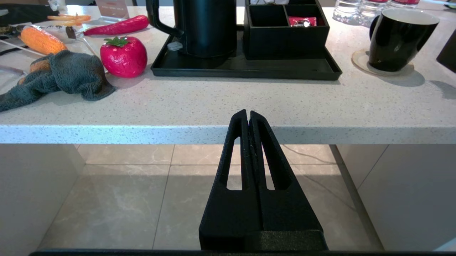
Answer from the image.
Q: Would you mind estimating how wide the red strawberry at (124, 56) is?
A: I'd estimate 7.7 cm.
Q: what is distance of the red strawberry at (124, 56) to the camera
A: About 39.6 cm.
